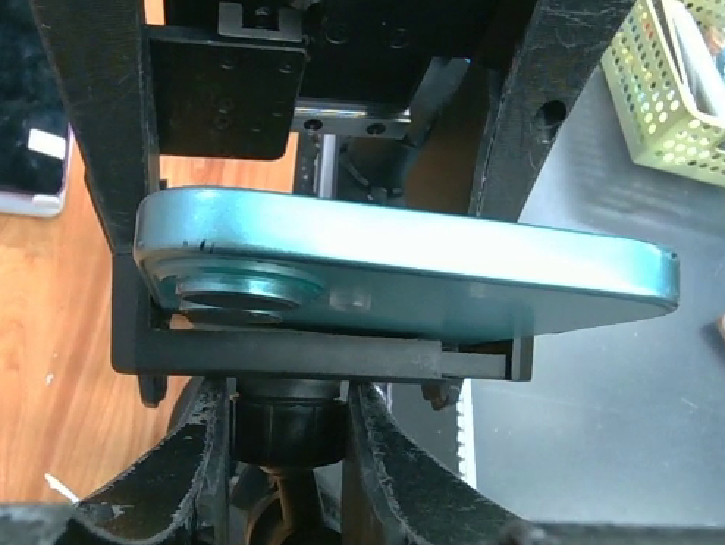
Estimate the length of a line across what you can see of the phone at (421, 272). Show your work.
Actual size ≈ 7.3 cm
Endpoints: (134, 249), (676, 294)
Size in pixels = sqrt((676 - 134)^2 + (294 - 249)^2) = 544 px
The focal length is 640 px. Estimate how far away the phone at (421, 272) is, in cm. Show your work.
Distance = focal length * actual size / size in pixels = 640 * 7.3 / 544 = 8.6 cm
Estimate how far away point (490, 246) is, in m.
0.083
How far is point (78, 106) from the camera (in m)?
0.131
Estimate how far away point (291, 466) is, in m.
0.128
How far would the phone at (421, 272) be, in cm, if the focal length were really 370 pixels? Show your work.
Distance = focal length * actual size / size in pixels = 370 * 7.3 / 544 = 5.0 cm
